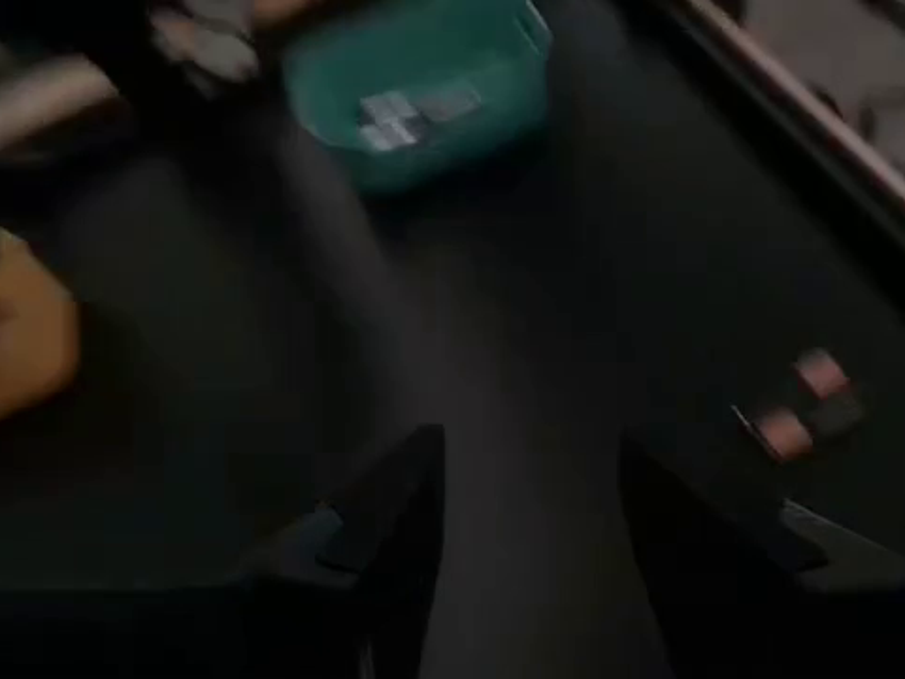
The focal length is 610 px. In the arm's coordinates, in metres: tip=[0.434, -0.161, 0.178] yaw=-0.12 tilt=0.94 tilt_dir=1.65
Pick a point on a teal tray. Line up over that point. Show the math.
Teal tray: at (417, 48)
Where the gripper would land: (604, 604)
Error right in the image ≈ -0.087 m
Error up in the image ≈ 0.355 m
Image right, in the arm's axes = (cos(yaw), sin(yaw)) = (cos(-0.12), sin(-0.12)) = (0.993, -0.120)
Image up, in the arm's axes = (-sin(yaw), cos(yaw)) = (0.120, 0.993)
Move = error right × image right + error up × image up = -0.087 × (0.993, -0.120) + 0.355 × (0.120, 0.993) = (-0.044, 0.363) m
New position = tip + move = (0.434, -0.161) + (-0.044, 0.363) = (0.390, 0.202) m
Length of the move = √((-0.044)² + 0.363²) = 0.366 m
Lined up before moving (within 0.02 m)? 0.366 ≥ 0.02, so no
